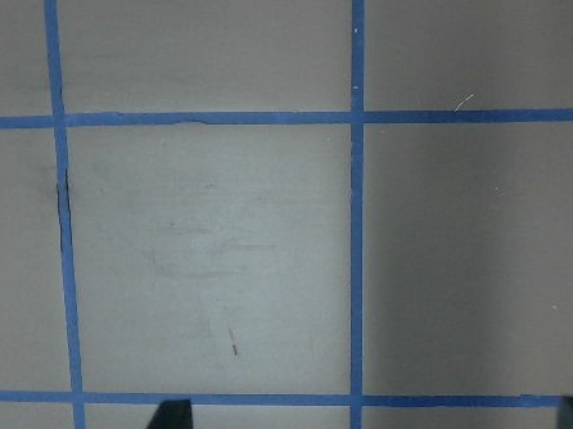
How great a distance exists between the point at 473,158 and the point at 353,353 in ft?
0.622

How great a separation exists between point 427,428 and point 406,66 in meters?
0.304

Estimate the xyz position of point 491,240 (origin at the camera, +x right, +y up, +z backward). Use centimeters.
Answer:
(16.6, -2.1, -47.2)

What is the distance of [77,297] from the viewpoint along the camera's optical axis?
0.517 meters

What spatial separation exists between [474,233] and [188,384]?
0.898 ft

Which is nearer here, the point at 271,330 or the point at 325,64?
the point at 325,64

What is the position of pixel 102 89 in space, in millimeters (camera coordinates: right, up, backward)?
(-147, 100, -484)

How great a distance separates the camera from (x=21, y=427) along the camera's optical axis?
0.543 metres

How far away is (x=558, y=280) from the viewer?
1.549ft

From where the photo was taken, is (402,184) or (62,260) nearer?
(402,184)

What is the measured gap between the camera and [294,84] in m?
0.467

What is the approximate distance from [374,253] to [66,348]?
0.905ft

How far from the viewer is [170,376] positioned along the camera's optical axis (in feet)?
1.710

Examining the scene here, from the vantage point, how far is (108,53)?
478 mm

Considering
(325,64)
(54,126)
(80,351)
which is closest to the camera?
(325,64)

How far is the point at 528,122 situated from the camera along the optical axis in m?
0.453

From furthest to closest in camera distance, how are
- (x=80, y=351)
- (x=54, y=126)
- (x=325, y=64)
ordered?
(x=80, y=351), (x=54, y=126), (x=325, y=64)

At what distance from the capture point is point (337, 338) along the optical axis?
19.68 inches

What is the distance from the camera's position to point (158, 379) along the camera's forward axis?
1.714 ft

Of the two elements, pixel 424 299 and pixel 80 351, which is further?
pixel 80 351

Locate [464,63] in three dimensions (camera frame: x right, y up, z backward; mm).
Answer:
(138, 117, -451)

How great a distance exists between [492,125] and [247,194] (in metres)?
0.203

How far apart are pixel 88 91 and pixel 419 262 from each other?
0.301 m
